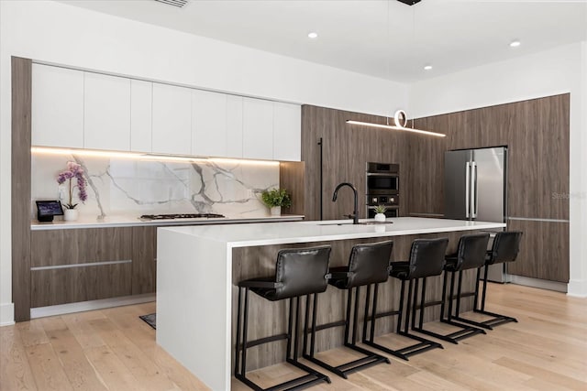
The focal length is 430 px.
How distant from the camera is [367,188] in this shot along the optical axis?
21.1 ft

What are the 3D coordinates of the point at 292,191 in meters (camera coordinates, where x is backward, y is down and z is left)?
(-5.97, -0.05, 0.02)

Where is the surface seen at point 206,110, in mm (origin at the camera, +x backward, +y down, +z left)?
(-5031, -993, 1009)

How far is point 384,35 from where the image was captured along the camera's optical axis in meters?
4.86

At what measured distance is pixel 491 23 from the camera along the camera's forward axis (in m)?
4.51

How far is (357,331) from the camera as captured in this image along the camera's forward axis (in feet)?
11.4

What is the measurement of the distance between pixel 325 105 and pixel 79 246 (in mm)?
3558

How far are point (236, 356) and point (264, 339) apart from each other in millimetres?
248

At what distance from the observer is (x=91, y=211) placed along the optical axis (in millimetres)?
4719

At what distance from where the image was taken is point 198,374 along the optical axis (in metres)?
2.75

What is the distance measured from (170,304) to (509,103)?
16.2 ft

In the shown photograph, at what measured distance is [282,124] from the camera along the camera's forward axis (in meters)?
5.66

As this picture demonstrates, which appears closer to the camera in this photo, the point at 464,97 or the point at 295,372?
the point at 295,372

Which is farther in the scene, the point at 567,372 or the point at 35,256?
the point at 35,256

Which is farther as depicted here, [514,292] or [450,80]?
[450,80]

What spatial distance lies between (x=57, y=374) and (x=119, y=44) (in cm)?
314

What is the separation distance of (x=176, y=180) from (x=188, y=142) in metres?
0.62

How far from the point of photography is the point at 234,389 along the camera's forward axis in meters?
2.62

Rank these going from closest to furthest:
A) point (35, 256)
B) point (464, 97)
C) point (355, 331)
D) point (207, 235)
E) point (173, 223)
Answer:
point (207, 235) → point (355, 331) → point (35, 256) → point (173, 223) → point (464, 97)

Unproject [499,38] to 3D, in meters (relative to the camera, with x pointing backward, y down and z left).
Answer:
(-4.92, -1.80, -2.34)

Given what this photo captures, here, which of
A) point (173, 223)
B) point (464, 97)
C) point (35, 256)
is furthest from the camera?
point (464, 97)

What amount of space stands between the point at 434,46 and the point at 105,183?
13.7 ft

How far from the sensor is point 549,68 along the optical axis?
527 centimetres
